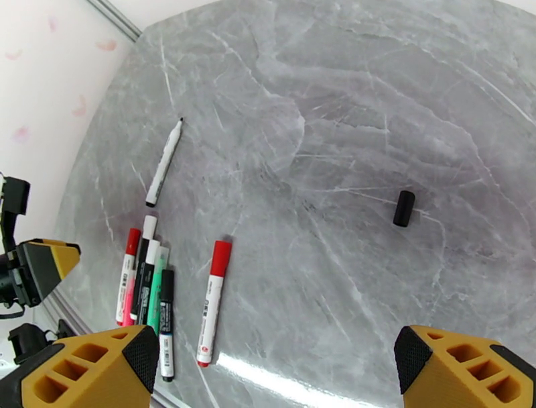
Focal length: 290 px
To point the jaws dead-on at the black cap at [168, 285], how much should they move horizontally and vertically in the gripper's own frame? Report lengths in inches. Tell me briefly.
Shift 5.2 inches to the left and 5.8 inches down.

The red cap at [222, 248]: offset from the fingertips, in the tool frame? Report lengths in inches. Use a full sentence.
Move 2.3 inches to the left, 3.7 inches down and 7.4 inches forward.

